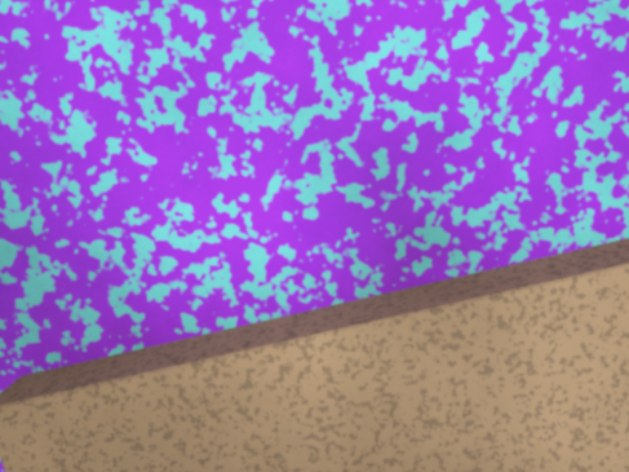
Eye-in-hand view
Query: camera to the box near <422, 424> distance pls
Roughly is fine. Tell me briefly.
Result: Close to 197 millimeters.
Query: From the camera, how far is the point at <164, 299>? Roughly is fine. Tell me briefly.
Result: Around 221 millimeters.
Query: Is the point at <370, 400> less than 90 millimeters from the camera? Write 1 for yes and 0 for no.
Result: 0
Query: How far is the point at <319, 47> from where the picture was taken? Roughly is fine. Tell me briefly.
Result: It's about 201 millimeters away.
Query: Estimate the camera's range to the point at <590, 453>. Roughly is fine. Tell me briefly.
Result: The point at <590, 453> sits about 196 millimeters away.
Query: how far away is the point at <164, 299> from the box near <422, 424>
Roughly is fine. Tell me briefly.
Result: Roughly 101 millimeters in a straight line.
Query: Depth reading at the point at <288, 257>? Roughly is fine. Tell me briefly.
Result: 216 millimeters.
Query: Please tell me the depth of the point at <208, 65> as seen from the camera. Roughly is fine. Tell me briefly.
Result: 204 millimeters from the camera.
